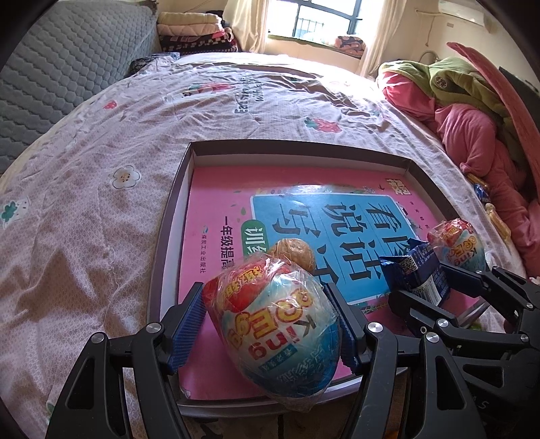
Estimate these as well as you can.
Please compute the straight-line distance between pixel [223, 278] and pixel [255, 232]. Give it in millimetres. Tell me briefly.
77mm
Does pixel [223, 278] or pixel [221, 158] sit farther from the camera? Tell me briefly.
Pixel [221, 158], it's more distant.
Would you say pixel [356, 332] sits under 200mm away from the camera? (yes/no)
yes
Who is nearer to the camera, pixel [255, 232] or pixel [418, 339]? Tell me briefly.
The closer one is pixel [418, 339].
